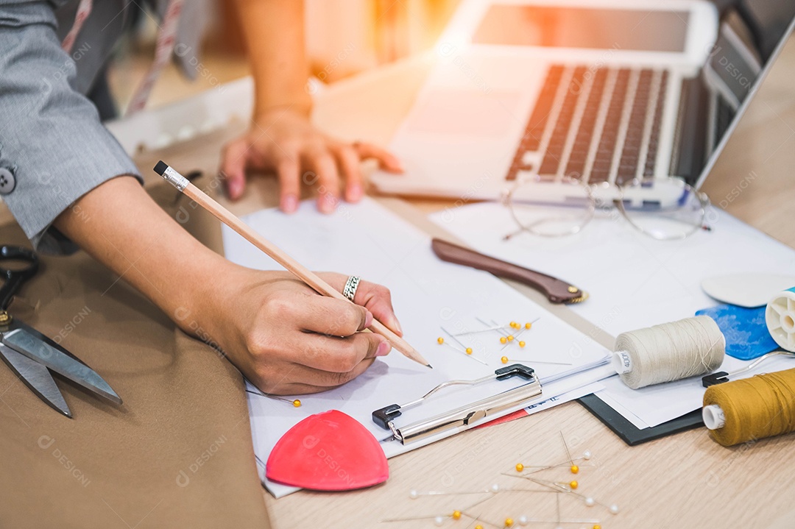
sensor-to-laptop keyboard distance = 83 centimetres
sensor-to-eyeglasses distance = 75 centimetres
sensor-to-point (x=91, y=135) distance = 64 centimetres
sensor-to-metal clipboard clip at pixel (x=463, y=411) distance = 56 centimetres
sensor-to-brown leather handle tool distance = 68 centimetres
